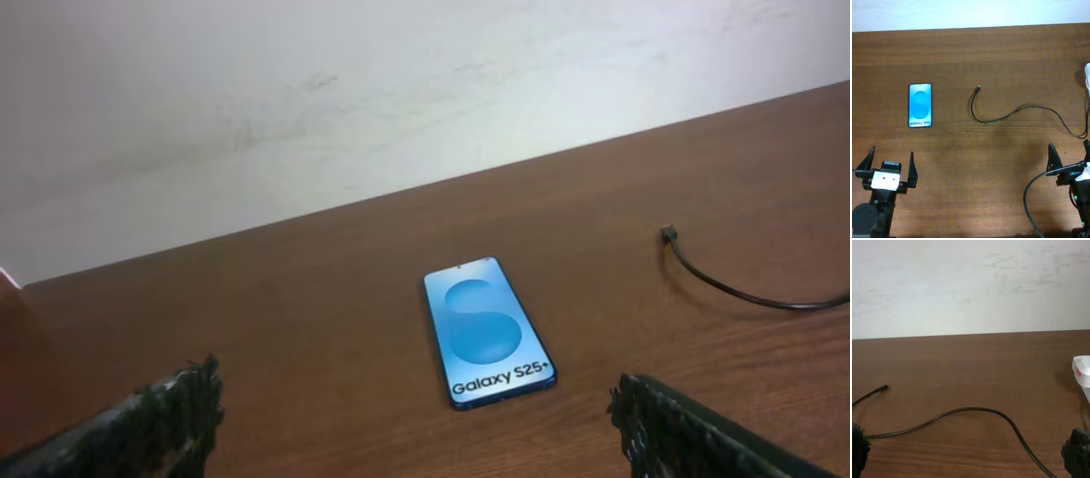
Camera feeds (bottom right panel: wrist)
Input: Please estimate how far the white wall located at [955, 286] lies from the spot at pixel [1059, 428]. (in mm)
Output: About 436 millimetres
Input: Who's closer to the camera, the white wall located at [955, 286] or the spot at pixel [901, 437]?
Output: The spot at pixel [901, 437]
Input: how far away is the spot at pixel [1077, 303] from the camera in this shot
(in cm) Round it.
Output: About 57 centimetres
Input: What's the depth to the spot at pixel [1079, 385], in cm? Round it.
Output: About 39 centimetres
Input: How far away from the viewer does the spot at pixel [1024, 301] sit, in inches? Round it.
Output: About 23 inches
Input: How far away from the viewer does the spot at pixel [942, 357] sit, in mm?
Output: About 527 millimetres
